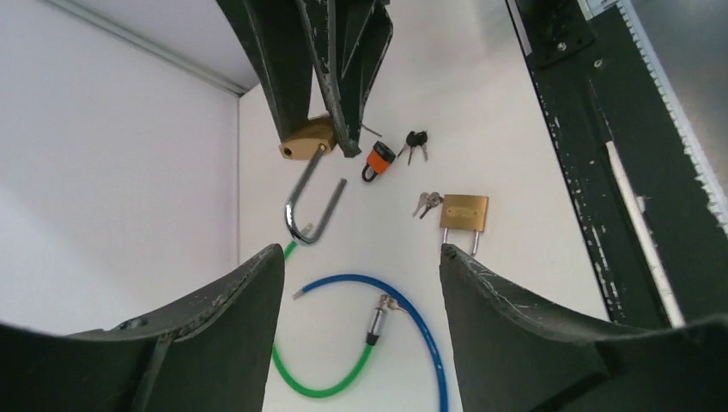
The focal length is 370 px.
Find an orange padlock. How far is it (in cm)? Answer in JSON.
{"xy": [383, 156], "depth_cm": 63.6}
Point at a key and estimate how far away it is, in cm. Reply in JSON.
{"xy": [423, 195], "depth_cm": 59.3}
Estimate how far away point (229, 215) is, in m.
0.925
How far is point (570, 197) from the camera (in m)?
0.463
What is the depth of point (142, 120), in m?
0.818
